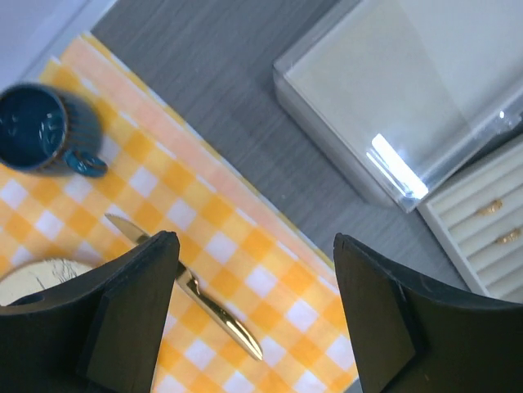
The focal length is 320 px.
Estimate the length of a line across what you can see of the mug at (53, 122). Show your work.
Physical size ≈ 7.4 cm
Edge pixels: (53, 88), (53, 173)
Apparent size = 173 − 88 = 85 px
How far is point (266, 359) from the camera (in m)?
0.32
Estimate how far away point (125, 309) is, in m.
0.09
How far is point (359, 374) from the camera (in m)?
0.11
